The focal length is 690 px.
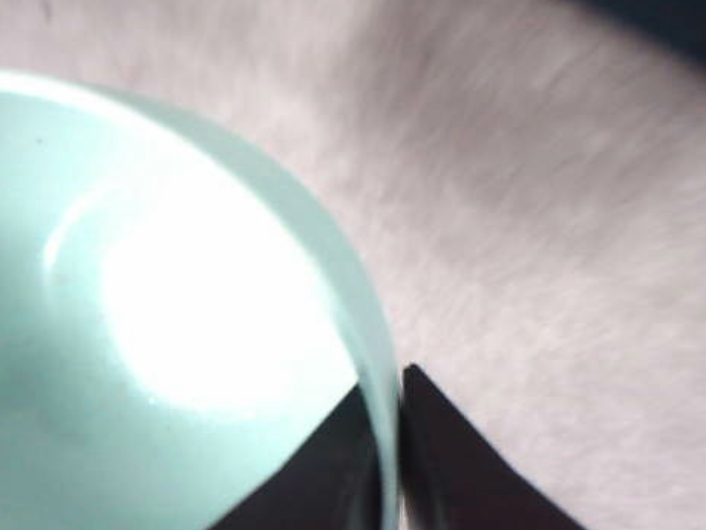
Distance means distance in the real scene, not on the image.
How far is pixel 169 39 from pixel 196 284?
141mm

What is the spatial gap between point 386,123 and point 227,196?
0.382 feet

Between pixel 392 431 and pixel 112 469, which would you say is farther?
pixel 112 469

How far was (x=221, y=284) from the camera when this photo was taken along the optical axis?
15.6 cm

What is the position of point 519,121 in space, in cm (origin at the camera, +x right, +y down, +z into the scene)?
(5.8, -5.0, 23.6)

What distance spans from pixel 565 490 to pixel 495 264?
9.4 cm

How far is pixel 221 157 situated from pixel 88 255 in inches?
2.66

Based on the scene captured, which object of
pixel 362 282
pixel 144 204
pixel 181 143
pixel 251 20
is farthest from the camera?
pixel 251 20

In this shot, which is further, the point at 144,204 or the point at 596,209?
the point at 596,209

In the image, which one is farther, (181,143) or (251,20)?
(251,20)

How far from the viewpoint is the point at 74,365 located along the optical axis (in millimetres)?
162

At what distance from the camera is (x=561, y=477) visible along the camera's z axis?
0.268 m

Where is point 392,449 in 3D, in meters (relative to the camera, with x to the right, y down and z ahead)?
(0.006, 0.026, 0.099)

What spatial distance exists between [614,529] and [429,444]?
21.1 cm

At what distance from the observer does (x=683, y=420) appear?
25.0 cm

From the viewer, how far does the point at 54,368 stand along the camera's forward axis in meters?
0.160

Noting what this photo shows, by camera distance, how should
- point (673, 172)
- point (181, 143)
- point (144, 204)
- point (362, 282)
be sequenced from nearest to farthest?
point (181, 143), point (362, 282), point (144, 204), point (673, 172)

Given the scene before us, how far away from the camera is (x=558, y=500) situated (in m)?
0.271

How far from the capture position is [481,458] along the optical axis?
8.9 cm

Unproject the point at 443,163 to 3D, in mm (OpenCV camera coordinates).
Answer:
(33, -37, 247)

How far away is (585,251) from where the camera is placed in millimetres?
243

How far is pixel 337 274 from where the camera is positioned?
103 mm
